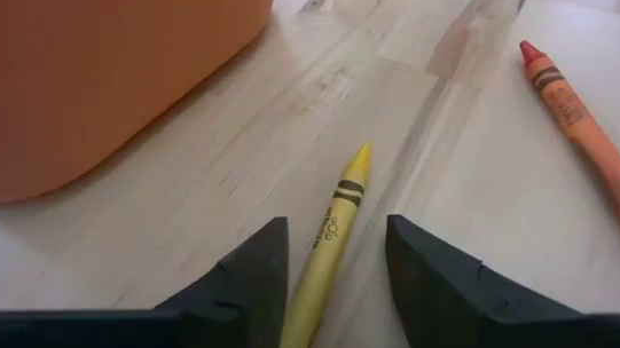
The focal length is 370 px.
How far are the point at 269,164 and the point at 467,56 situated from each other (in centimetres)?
7.9

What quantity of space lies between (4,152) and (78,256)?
1.38 inches

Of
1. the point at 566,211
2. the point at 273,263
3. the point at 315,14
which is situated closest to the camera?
the point at 273,263

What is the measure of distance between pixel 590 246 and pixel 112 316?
110 millimetres

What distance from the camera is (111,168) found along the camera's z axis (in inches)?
4.80

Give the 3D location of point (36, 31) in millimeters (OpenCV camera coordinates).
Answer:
(-64, -33, 84)

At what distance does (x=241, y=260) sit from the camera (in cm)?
7.6

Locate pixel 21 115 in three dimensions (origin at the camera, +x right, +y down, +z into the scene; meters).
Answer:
(-0.075, -0.015, 0.094)

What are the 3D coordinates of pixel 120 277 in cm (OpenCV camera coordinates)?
(-5.3, 2.9, 10.4)

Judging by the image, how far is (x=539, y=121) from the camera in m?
0.115

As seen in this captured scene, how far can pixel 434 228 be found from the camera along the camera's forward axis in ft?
0.335

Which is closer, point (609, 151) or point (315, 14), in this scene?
point (609, 151)

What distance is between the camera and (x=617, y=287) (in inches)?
3.56

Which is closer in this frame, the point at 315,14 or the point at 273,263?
the point at 273,263

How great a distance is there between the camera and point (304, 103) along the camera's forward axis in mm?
127

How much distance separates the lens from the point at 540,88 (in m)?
0.119

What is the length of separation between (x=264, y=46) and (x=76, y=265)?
0.322 feet

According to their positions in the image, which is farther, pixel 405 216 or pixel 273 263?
pixel 405 216

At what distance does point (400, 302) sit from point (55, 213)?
10.7 cm

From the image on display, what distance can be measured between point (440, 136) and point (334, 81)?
1.62 inches

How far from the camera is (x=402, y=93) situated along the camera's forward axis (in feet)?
0.412

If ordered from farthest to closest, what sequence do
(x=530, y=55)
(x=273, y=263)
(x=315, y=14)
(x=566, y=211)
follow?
(x=315, y=14)
(x=530, y=55)
(x=566, y=211)
(x=273, y=263)

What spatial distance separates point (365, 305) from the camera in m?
0.094
